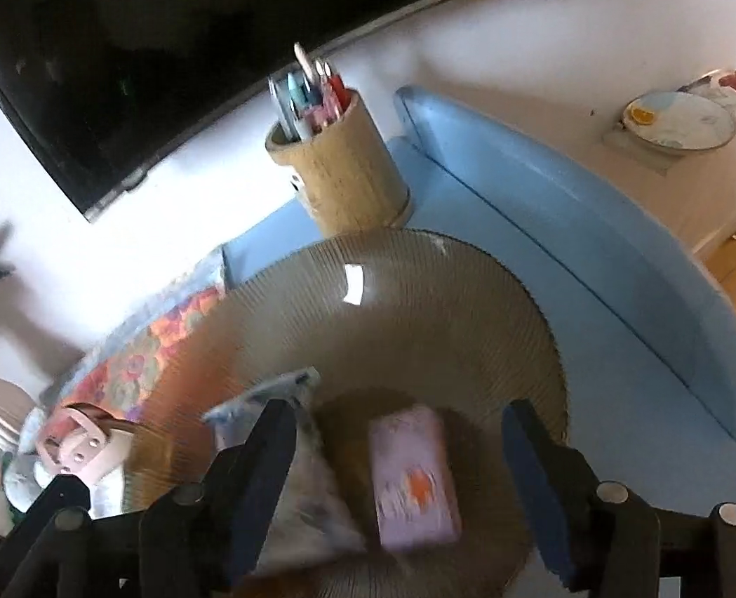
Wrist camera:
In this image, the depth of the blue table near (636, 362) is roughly 22.4 cm.
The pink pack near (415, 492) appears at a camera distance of 21.4 cm.
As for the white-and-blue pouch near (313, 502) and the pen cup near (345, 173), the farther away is the pen cup.
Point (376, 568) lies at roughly 20.6 cm from the camera.
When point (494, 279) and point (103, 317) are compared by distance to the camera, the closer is point (494, 279).
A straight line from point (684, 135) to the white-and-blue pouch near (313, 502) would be 71.0 cm long.
